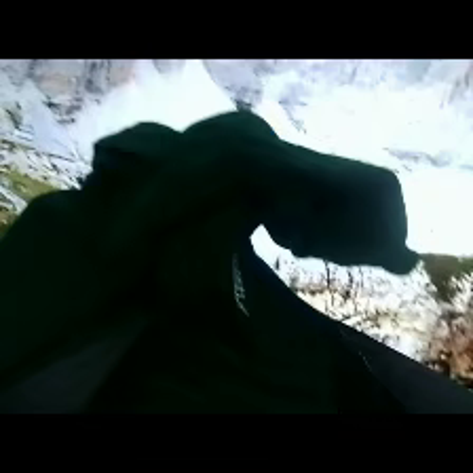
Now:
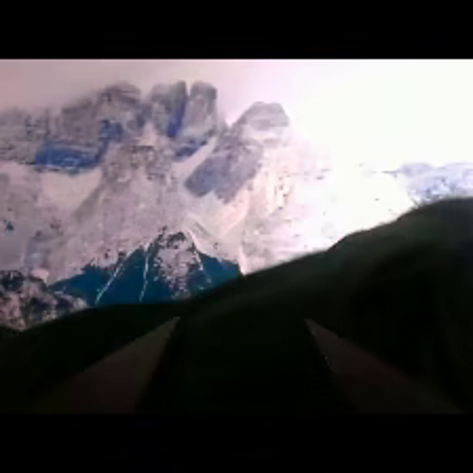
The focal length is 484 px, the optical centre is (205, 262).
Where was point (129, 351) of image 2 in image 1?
on the gripper
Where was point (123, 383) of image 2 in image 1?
on the gripper
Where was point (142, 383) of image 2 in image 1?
on the gripper
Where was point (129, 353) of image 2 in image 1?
on the gripper
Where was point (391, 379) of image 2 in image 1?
on the gripper
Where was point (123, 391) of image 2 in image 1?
on the gripper
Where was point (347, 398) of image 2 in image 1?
on the gripper
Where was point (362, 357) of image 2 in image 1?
on the gripper
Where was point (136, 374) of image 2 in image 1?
on the gripper
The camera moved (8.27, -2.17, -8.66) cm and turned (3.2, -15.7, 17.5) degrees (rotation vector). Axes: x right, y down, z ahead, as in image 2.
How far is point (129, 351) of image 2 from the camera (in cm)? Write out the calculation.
In image 1: it moves with the camera, so can't triangulate
Estimated depth ≈ 13.7 cm
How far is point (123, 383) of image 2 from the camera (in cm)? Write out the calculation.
In image 1: it moves with the camera, so can't triangulate
Estimated depth ≈ 11.9 cm
